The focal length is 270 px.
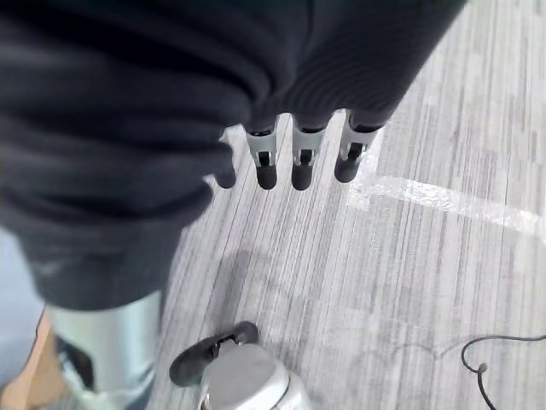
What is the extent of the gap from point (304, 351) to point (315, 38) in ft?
1.909

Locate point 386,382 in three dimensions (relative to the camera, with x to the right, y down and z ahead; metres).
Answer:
(0.257, 0.332, 0.544)

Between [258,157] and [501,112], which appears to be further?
[501,112]

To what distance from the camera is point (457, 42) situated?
2.360 feet

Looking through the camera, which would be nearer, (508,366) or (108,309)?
(108,309)

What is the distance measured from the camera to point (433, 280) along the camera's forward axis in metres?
0.601

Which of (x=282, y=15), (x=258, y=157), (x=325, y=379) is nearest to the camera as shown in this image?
(x=282, y=15)

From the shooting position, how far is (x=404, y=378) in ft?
1.790

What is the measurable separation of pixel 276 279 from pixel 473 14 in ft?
2.985

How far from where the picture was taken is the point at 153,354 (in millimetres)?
109

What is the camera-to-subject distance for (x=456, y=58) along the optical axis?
0.709 m

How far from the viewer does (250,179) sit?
627 mm

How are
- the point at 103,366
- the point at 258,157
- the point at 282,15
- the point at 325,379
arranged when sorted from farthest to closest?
1. the point at 325,379
2. the point at 258,157
3. the point at 103,366
4. the point at 282,15

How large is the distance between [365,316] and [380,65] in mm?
585

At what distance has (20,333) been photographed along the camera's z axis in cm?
34.5

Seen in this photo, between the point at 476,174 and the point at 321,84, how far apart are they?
2.511 feet

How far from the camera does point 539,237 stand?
2.029ft

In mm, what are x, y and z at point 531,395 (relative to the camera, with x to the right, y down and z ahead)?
(567, 369, 539)

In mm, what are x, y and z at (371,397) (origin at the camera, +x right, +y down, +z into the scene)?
(224, 360, 538)

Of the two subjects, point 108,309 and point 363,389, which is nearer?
point 108,309

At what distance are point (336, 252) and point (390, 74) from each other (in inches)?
21.37

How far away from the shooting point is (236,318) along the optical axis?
1.810 feet
